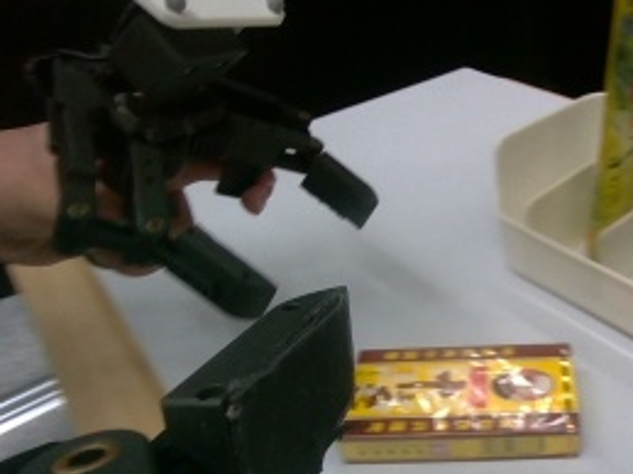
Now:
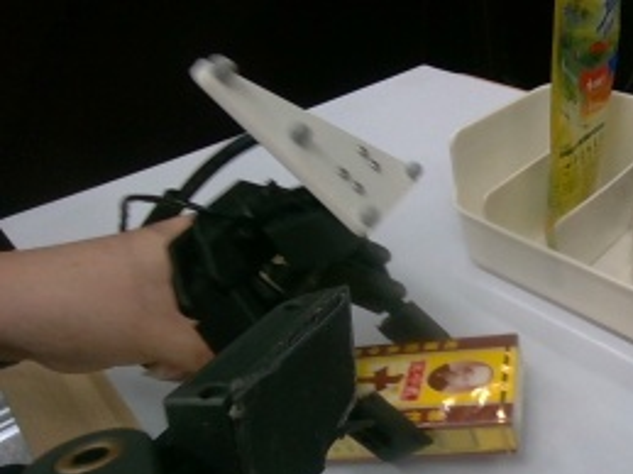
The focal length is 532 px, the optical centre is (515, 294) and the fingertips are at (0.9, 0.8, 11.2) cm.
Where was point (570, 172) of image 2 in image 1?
[617, 184]
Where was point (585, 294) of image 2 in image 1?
[623, 307]
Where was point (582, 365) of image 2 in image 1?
[618, 379]
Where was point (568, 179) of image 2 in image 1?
[614, 191]
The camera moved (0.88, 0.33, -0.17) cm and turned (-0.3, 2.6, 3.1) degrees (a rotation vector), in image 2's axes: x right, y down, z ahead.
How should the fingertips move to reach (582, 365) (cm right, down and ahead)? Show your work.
Match in image 1: (618, 379)
Lens distortion: small
Without the rotation = (618, 379) rotated by (0.3, -2.6, -3.1) degrees = (597, 370)
Disparity in x = 597 - 582 = 15 px
Pixels from centre = 597 - 515 = 82 px
Depth = (focal length × move right - pixels from centre × move ahead) / disparity = (532 × 0.88 - 82 × (-0.17)) / 15 = (468.16 - (-13.94)) / 15 = 482.1 / 15 = 32.1 cm
Right of the camera = (x - centre x) × depth / focal length = (582 - 515) × 32.1 / 532 = 4.0 cm
Down from the camera = (y - centre y) × depth / focal length = (365 - 294) × 32.1 / 532 = 4.3 cm
Offset = (right, down, depth) - fingertips = (4.0, 4.3, 32.1) - (0.9, 0.8, 11.2) = (3.1, 3.5, 20.9) cm
If I closed now, would that point be between the fingertips? no
